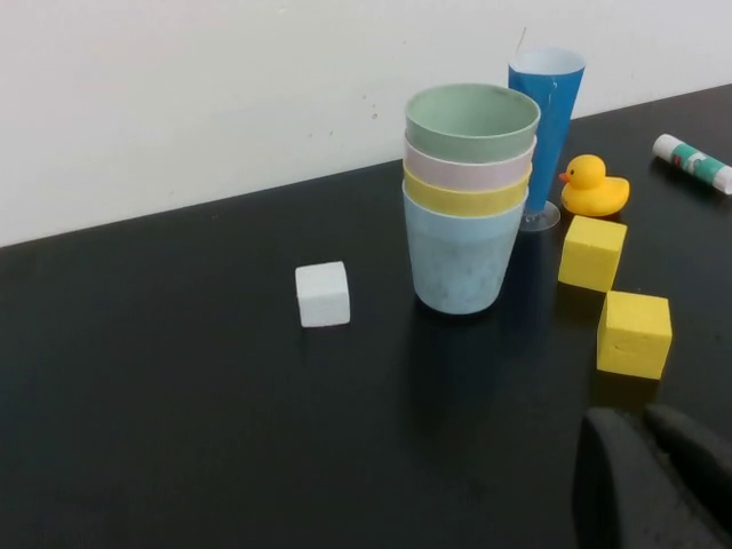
Range to the surface at (447, 244)?
a. 44.3 cm b. 20.3 cm c. 9.3 cm d. 4.3 cm

a

What's the range from the camera to the surface at (685, 188)?
a. 92.1 cm b. 28.6 cm c. 62.4 cm d. 42.3 cm

c

The surface at (40, 159) from the surface at (685, 188), distance?
a. 156.9 cm b. 266.5 cm c. 54.4 cm d. 92.3 cm

c

Quick one: depth of the surface at (623, 479)?
a. 9.0 cm b. 18.1 cm

a

From this vantage point, how far off is the surface at (187, 141)?
a. 58.9 cm b. 28.8 cm

a

